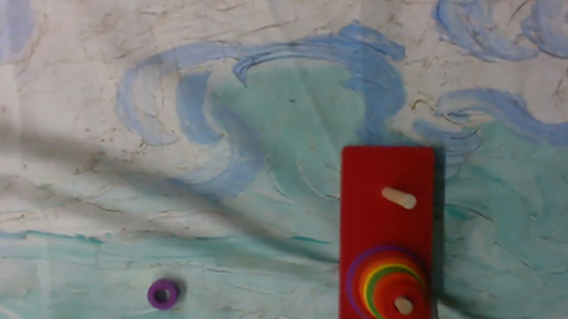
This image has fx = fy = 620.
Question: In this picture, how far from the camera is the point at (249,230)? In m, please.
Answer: 0.401

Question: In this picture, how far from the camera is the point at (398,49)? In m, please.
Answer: 0.398

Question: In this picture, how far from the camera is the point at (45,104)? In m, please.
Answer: 0.396

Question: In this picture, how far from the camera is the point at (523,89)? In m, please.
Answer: 0.400

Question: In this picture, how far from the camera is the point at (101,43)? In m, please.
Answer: 0.394

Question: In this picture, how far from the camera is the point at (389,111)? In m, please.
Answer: 0.400

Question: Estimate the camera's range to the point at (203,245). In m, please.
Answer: 0.401

